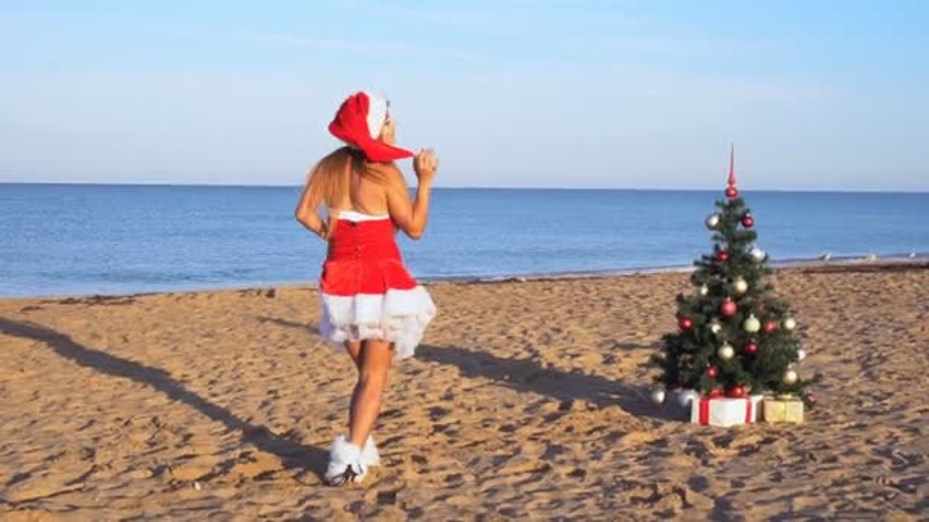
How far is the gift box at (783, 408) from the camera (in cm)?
678.1
